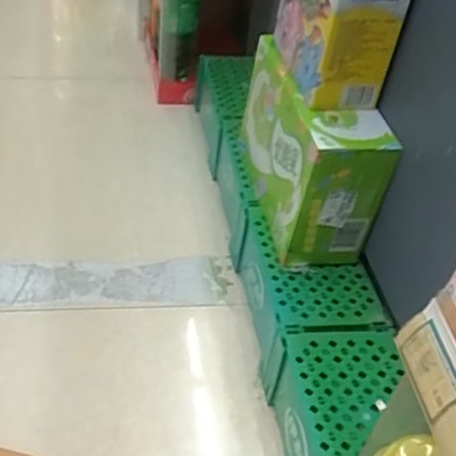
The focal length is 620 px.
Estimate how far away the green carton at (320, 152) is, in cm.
94.1
